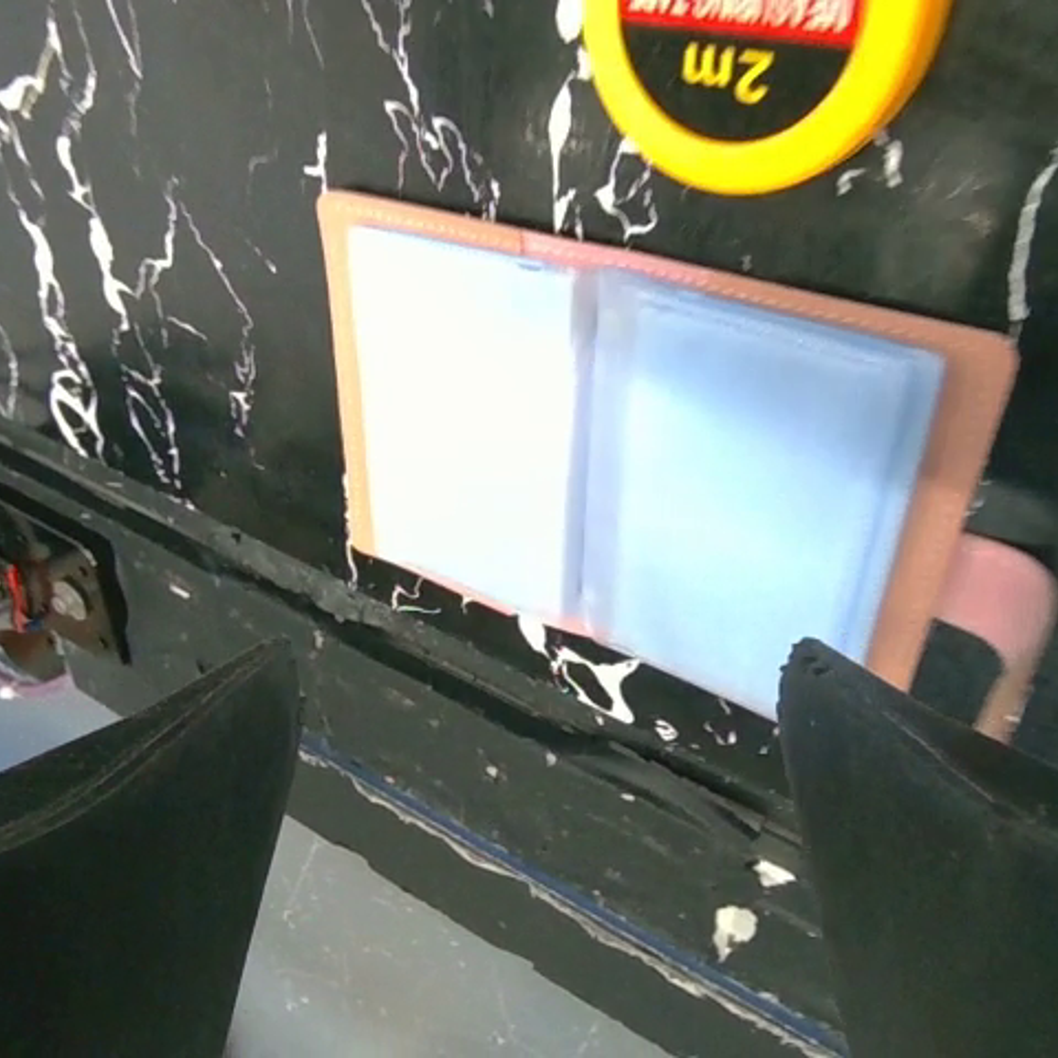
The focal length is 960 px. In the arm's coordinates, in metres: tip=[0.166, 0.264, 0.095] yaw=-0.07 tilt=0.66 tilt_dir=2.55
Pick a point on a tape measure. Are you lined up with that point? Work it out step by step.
Tape measure: at (759, 76)
Going straight down, the gripper lands at: (729, 471)
Gap right in the picture ≈ 0.004 m
Gap up in the picture ≈ 0.078 m
Picture right, in the arm's axes = (cos(yaw), sin(yaw)) = (cos(-0.07), sin(-0.07)) = (0.998, -0.070)
Picture up, in the arm's axes = (-sin(yaw), cos(yaw)) = (0.070, 0.998)
Move = gap right · picture right + gap up · picture up = 0.004 · (0.998, -0.070) + 0.078 · (0.070, 0.998) = (0.009, 0.078) m
Goal = tip + move = (0.166, 0.264) + (0.009, 0.078) = (0.175, 0.342) m
Length of the move = √(0.009² + 0.078²) = 0.079 m
Lined up (within 0.02 m)? 0.079 ≥ 0.02, so no
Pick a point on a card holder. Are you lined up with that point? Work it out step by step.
Card holder: at (651, 474)
Going straight down, the gripper lands at: (729, 471)
Gap right in the picture ≈ -0.019 m
Gap up in the picture ≈ -0.006 m
Picture right, in the arm's axes = (cos(yaw), sin(yaw)) = (cos(-0.07), sin(-0.07)) = (0.998, -0.070)
Picture up, in the arm's axes = (-sin(yaw), cos(yaw)) = (0.070, 0.998)
Move = gap right · picture right + gap up · picture up = -0.019 · (0.998, -0.070) + (-0.006) · (0.070, 0.998) = (-0.019, -0.005) m
Goal = tip + move = (0.166, 0.264) + (-0.019, -0.005) = (0.147, 0.259) m
Length of the move = √((-0.019)² + (-0.005)²) = 0.01965 m
Lined up (within 0.02 m)? 0.01965 < 0.02, so yes
